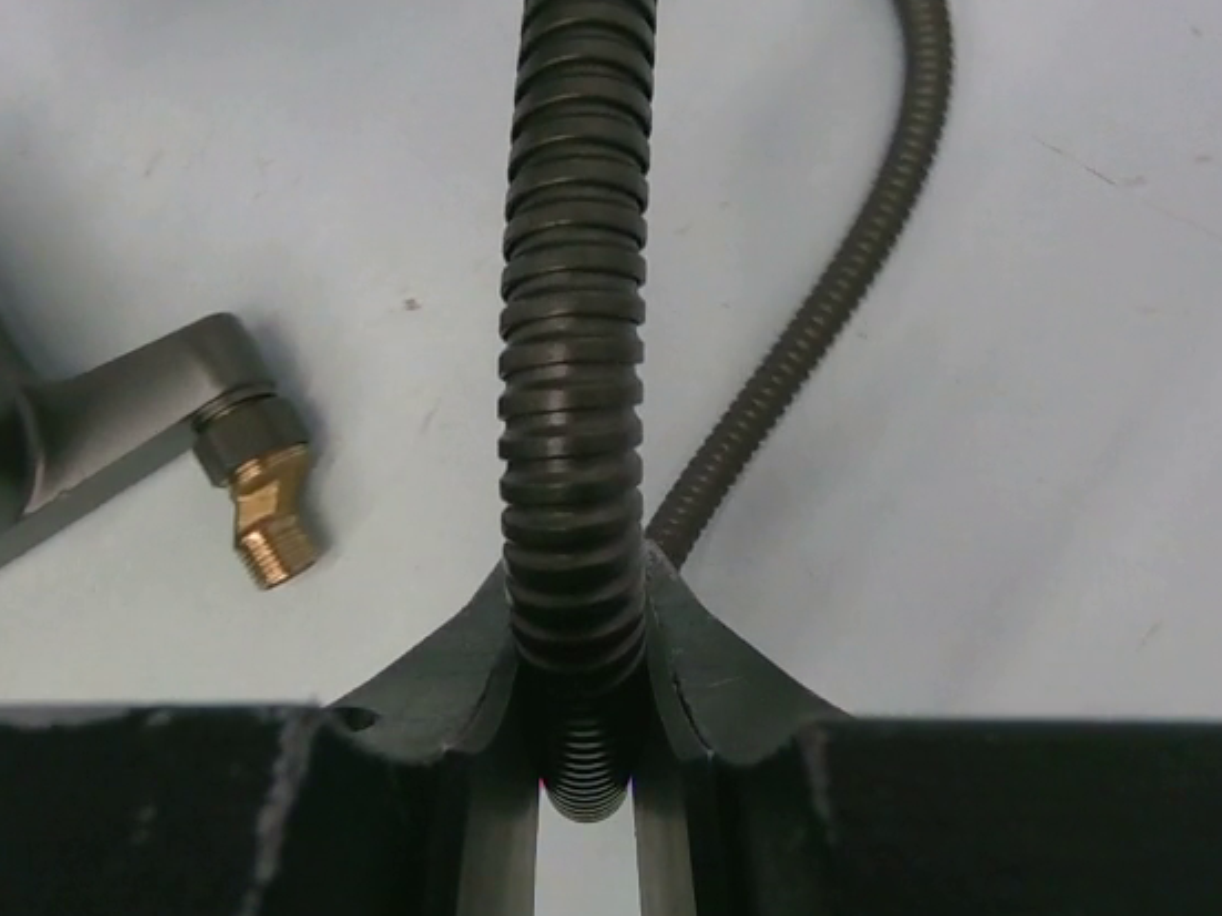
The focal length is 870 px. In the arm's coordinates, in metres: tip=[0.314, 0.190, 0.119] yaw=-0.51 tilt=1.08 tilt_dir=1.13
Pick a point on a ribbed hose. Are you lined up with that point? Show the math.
Ribbed hose: pixel (575, 233)
Where the gripper would land if lowered vertically: (586, 554)
Offset right in the picture ≈ 0.009 m
Offset up in the picture ≈ 0.027 m
Picture right, in the arm's axes = (cos(yaw), sin(yaw)) = (cos(-0.51), sin(-0.51)) = (0.873, -0.488)
Picture up, in the arm's axes = (-sin(yaw), cos(yaw)) = (0.488, 0.873)
Move = offset right × picture right + offset up × picture up = 0.009 × (0.873, -0.488) + 0.027 × (0.488, 0.873) = (0.021, 0.019) m
New position = tip + move = (0.314, 0.190) + (0.021, 0.019) = (0.335, 0.209) m
Distance to move = √(0.021² + 0.019²) = 0.028 m
Lined up (within 0.02 m)? 0.028 ≥ 0.02, so no
